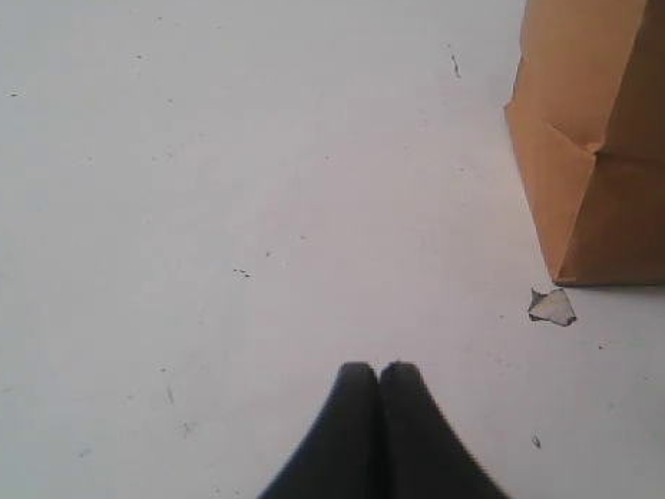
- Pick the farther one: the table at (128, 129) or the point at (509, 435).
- the table at (128, 129)
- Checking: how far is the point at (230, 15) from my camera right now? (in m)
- approximately 0.520 metres
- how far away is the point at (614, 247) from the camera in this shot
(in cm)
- approximately 29.6 centimetres
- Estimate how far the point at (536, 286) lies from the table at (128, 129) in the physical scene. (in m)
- approximately 0.247 metres
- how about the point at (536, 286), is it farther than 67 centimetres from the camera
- no
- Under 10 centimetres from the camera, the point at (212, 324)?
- no
